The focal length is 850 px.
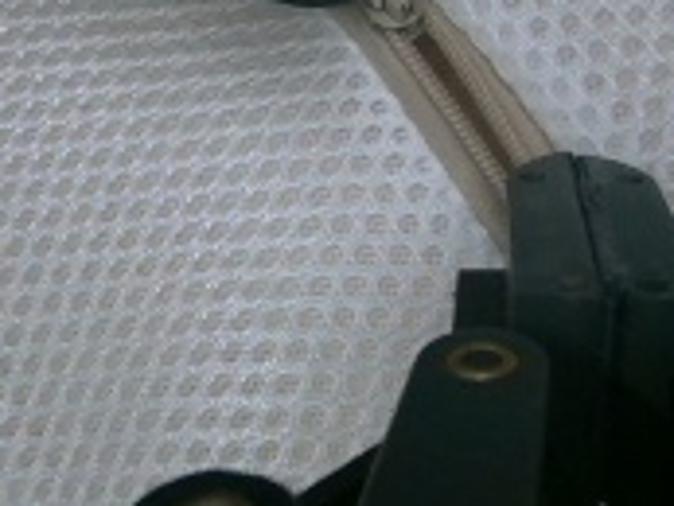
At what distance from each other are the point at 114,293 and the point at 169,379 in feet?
0.050

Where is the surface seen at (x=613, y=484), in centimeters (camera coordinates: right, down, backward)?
(2.4, 2.0, -7.2)

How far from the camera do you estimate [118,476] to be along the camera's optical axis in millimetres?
125

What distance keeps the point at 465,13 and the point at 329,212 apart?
34 millimetres

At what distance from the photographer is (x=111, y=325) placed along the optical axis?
0.420 feet

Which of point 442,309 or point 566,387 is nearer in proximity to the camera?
point 566,387

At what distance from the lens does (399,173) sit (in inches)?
4.66

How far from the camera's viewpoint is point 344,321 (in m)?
0.119

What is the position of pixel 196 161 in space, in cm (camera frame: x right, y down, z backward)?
(-2.0, -1.4, -12.8)

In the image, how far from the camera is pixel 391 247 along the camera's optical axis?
0.115 m

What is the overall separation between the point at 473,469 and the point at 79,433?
0.276 ft

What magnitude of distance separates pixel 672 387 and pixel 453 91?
61mm

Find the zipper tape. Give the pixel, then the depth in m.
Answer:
(465,110), 0.117 m

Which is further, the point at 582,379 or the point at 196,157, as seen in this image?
the point at 196,157

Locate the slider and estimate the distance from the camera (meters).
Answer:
[387, 1], 0.119 meters

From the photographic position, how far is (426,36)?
0.120m

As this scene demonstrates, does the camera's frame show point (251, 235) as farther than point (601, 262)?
Yes

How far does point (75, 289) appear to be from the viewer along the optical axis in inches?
5.13

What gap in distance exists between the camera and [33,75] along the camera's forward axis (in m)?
0.138
